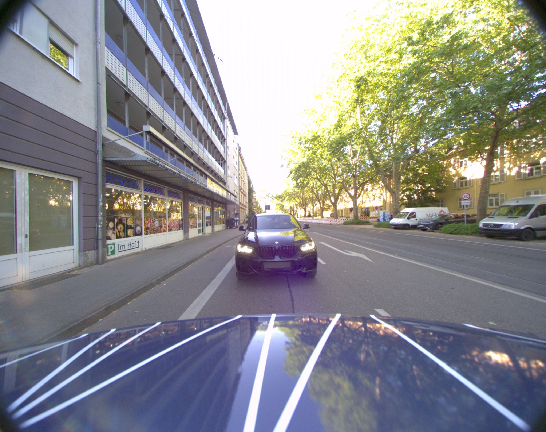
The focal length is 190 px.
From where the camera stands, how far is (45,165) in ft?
14.2

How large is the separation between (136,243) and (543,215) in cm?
2099

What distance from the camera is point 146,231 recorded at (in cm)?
819

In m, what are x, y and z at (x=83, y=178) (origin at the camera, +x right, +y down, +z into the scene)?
(-5.23, -1.09, 5.25)

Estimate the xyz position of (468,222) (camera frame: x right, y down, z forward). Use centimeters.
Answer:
(1743, 38, 1723)

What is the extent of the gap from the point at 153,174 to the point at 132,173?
2.41 feet

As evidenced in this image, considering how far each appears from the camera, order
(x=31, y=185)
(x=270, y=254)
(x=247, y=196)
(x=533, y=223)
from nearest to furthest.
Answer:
(x=270, y=254) → (x=31, y=185) → (x=533, y=223) → (x=247, y=196)

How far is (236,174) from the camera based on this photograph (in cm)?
3322

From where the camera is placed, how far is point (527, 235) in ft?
35.3

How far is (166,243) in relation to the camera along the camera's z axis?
386 inches

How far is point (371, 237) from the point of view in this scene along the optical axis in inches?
551

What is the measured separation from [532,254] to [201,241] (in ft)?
50.6

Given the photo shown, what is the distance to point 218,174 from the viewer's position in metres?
20.9

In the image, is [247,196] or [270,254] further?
[247,196]

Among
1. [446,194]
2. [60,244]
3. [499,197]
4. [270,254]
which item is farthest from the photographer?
[446,194]

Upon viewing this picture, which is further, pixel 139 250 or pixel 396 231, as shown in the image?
pixel 396 231

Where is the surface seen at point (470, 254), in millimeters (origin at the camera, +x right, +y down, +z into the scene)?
(7811, 1437, 7635)

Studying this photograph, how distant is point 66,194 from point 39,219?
825 mm

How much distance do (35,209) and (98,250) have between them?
5.65 feet

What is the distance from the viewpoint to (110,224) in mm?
6255

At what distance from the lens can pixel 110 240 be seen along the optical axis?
6.28 metres

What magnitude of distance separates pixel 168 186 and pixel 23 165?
595 cm

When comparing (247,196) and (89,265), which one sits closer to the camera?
(89,265)
